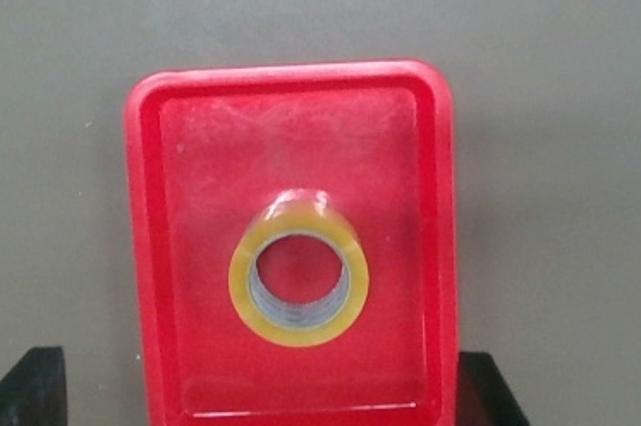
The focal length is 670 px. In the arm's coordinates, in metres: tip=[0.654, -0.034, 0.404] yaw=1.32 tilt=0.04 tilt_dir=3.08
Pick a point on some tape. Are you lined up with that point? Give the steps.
Tape: pixel (282, 322)
Going straight down, the gripper lands at: (299, 162)
Error right in the image ≈ -0.014 m
Error up in the image ≈ -0.126 m
Image right, in the arm's axes = (cos(yaw), sin(yaw)) = (cos(1.32), sin(1.32)) = (0.248, 0.969)
Image up, in the arm's axes = (-sin(yaw), cos(yaw)) = (-0.969, 0.248)
Move = error right × image right + error up × image up = -0.014 × (0.248, 0.969) + (-0.126) × (-0.969, 0.248) = (0.119, -0.045) m
Goal = tip + move = (0.654, -0.034) + (0.119, -0.045) = (0.773, -0.079) m
Distance to move = √(0.119² + (-0.045)²) = 0.127 m
Lined up (within 0.02 m)? 0.127 ≥ 0.02, so no
